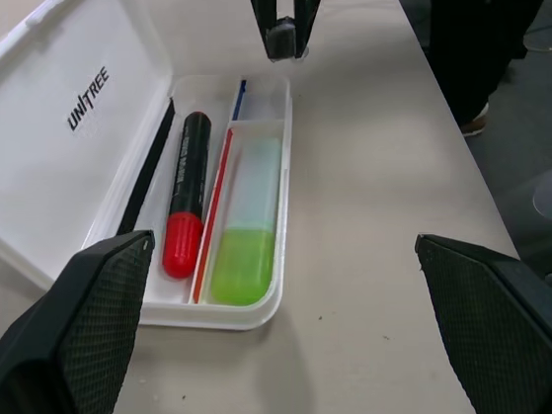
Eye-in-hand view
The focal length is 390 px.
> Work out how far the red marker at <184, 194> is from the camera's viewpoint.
21.1 centimetres from the camera.
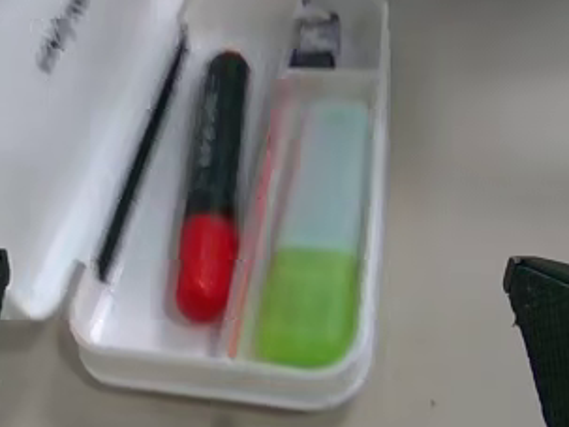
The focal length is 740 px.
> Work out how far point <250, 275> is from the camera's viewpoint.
22.5 centimetres from the camera.
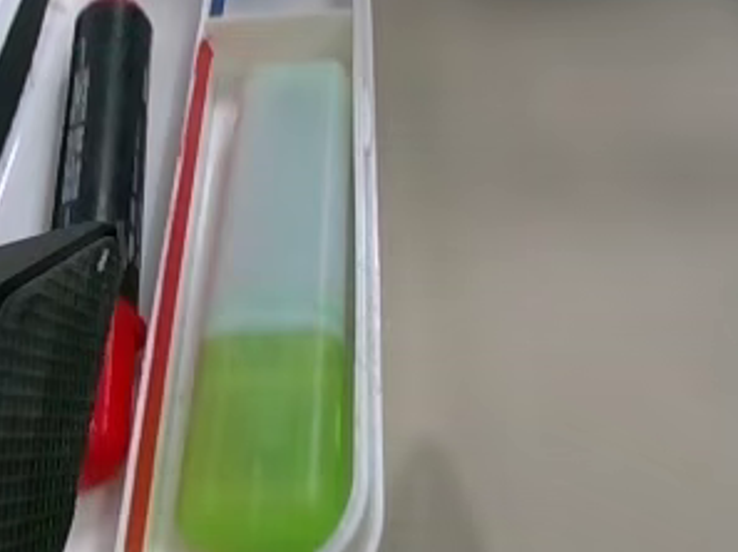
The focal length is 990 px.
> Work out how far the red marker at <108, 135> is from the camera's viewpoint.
20.5 centimetres from the camera.
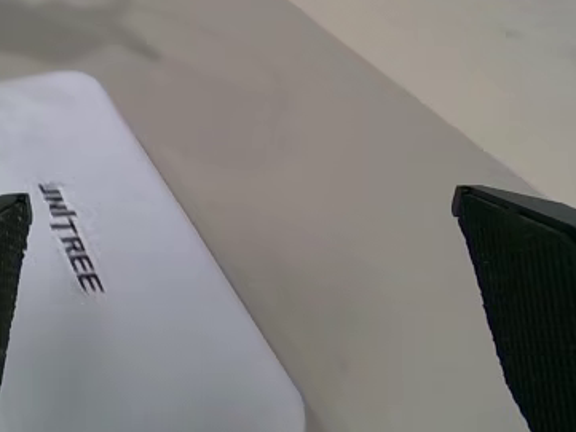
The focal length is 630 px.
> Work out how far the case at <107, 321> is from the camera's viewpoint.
18.5 centimetres from the camera.
